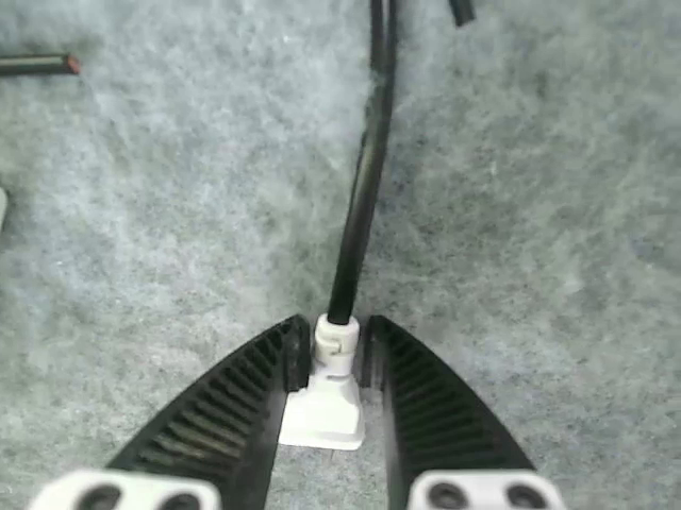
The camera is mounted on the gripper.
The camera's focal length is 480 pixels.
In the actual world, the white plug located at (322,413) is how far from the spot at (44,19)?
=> Roughly 10.7 cm in a straight line.
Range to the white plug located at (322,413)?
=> 12.6 cm.
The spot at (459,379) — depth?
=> 10.1 cm or so.
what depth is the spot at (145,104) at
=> Close to 10.0 cm.
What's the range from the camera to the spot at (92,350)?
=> It's roughly 12.8 cm from the lens.
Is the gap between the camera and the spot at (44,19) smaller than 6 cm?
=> No
